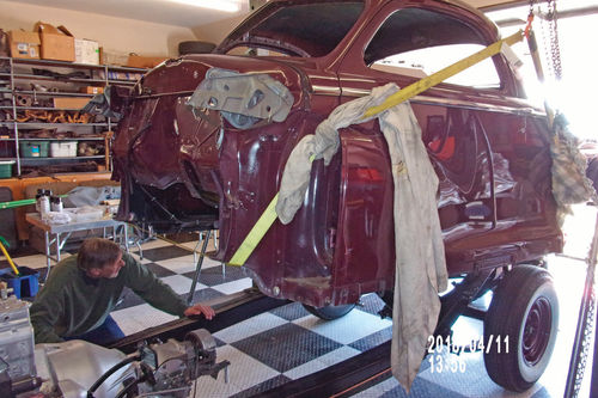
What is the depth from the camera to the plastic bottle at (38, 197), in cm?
498.4
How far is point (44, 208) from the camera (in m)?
4.727
